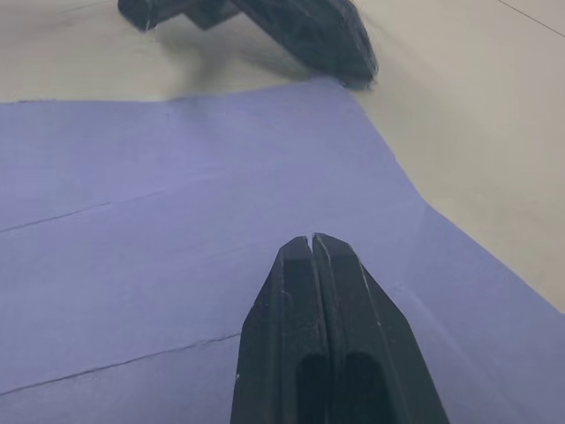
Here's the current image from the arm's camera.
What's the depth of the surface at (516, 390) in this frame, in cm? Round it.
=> Approx. 8 cm.
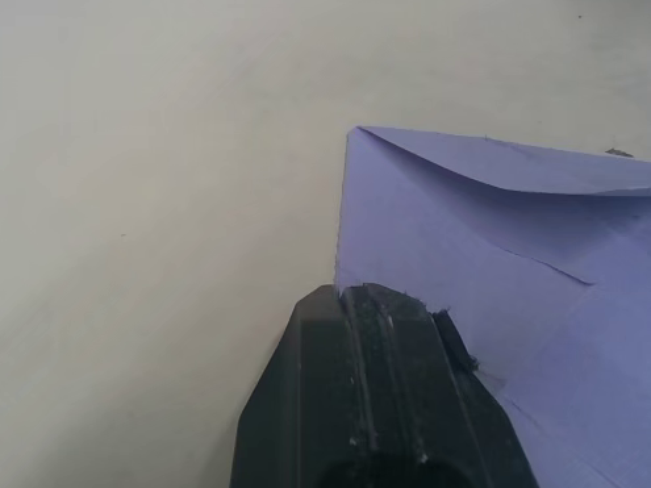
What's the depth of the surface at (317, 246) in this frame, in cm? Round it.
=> Approx. 11 cm.
